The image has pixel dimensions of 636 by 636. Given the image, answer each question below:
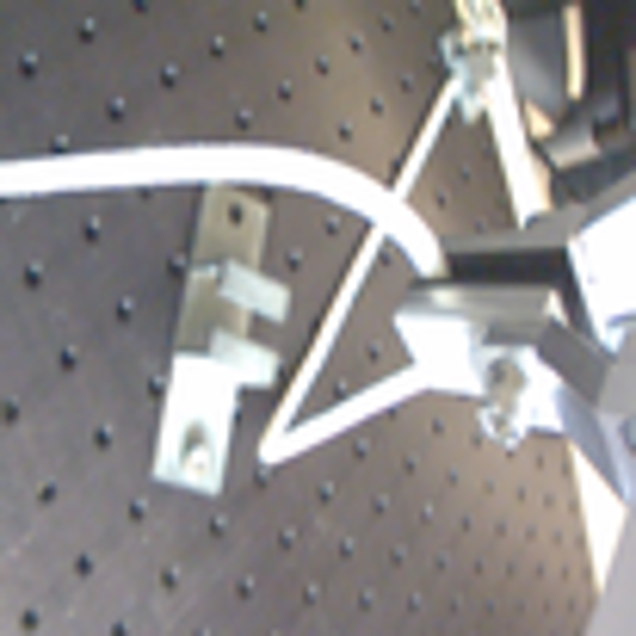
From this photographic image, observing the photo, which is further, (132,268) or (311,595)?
(311,595)

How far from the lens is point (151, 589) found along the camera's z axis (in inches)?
8.99

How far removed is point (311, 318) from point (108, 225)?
0.310 ft

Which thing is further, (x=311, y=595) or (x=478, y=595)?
(x=478, y=595)

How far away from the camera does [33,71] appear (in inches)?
8.10

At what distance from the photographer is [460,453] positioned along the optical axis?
340mm

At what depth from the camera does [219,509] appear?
0.813ft

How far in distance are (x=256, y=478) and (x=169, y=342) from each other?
5.5cm

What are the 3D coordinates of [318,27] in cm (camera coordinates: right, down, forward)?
(0.0, -9.8, 28.4)

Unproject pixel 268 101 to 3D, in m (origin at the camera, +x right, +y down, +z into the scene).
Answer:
(-0.020, -0.067, 0.266)

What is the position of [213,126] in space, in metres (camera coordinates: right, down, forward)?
(-0.041, -0.056, 0.249)

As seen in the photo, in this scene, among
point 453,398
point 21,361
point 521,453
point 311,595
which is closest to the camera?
point 21,361

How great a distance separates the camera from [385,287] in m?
0.31

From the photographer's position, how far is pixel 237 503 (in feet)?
0.83

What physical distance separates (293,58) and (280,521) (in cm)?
14.7

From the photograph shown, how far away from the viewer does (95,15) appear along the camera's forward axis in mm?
218

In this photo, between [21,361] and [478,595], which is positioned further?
[478,595]

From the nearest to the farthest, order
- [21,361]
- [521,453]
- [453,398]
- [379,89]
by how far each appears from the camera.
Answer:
[21,361] → [379,89] → [453,398] → [521,453]

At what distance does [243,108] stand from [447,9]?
0.15 metres

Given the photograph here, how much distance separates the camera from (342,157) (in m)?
0.29

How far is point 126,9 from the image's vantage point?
0.23m

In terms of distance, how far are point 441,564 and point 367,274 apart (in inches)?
4.90

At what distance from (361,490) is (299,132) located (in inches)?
4.83
